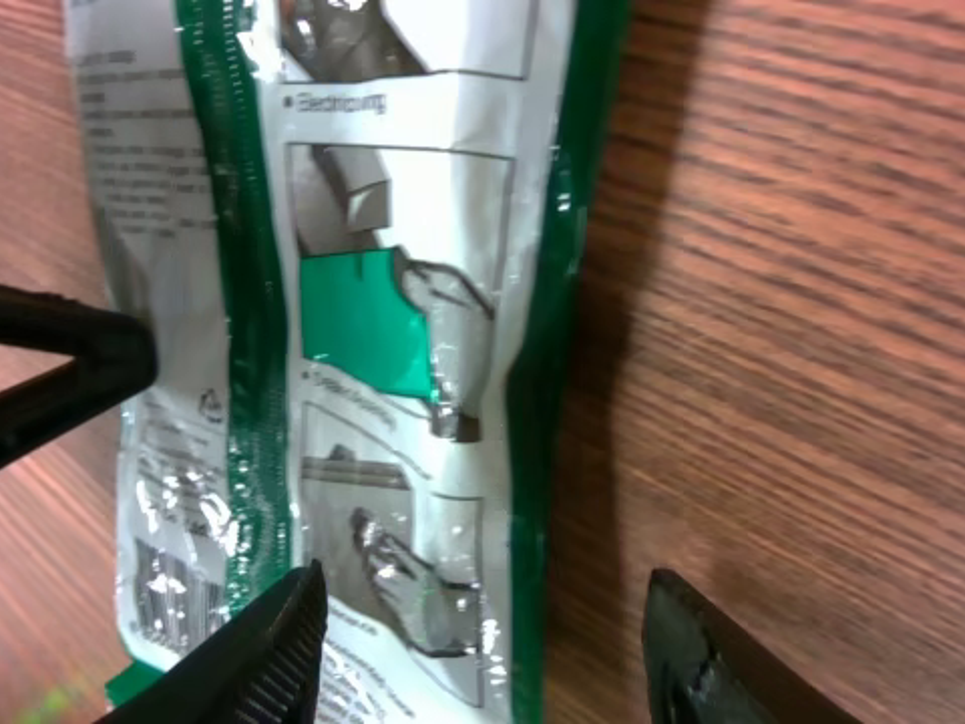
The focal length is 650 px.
Prompt: Give the sideways, vertical and forward/back distances from the fingertips to the packet.
Response: It's 1.5 cm to the left, 6.3 cm up and 2.5 cm forward.

